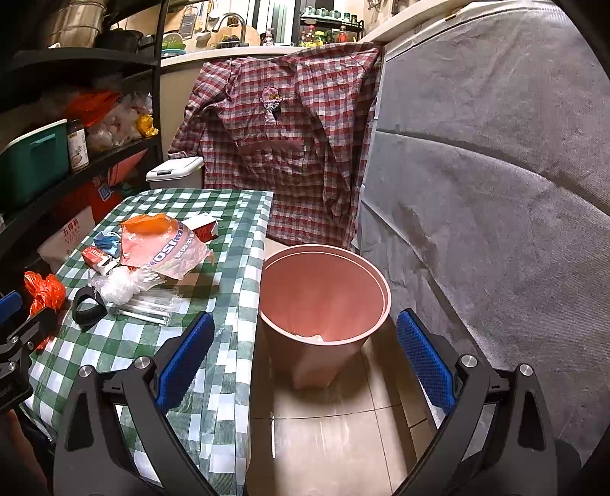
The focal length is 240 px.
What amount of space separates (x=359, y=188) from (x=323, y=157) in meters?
0.148

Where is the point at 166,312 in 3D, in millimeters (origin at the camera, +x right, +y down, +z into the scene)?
(-194, 87, 280)

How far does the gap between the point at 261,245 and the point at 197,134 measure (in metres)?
0.722

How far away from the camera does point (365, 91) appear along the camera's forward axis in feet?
1.724

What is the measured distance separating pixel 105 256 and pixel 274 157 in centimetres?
67.3

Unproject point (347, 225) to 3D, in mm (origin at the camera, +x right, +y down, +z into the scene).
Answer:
(140, -80, 755)

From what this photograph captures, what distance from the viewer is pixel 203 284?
13.19 inches

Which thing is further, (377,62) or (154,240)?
(377,62)

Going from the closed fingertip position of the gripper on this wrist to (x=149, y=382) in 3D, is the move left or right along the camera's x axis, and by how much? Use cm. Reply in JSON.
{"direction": "left", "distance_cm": 5.5}

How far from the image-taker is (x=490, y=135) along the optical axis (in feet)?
0.585

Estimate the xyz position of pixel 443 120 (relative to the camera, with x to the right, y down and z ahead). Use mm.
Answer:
(206, -193, 265)

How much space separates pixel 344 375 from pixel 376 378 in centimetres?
8.8

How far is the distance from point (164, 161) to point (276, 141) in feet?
1.861

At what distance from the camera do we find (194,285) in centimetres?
32.9

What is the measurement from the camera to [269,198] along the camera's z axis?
24.98 inches

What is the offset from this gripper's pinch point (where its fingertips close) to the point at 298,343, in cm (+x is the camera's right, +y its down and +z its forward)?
(-1.1, 9.5, 18.5)

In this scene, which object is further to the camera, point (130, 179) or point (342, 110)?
point (130, 179)

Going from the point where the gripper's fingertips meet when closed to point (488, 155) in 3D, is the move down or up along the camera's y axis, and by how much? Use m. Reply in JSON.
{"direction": "up", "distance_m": 0.145}

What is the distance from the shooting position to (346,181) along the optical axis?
658 mm

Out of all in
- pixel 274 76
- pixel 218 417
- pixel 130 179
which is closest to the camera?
pixel 218 417

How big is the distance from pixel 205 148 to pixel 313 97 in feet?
1.716

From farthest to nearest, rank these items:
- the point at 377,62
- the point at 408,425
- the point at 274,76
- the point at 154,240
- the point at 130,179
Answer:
the point at 130,179 > the point at 274,76 > the point at 377,62 > the point at 408,425 > the point at 154,240

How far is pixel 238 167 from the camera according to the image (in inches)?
37.06

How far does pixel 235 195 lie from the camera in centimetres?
62.3

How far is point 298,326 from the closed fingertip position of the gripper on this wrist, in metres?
0.478

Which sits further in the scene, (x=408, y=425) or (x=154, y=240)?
(x=408, y=425)

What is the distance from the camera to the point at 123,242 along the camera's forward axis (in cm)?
34.2
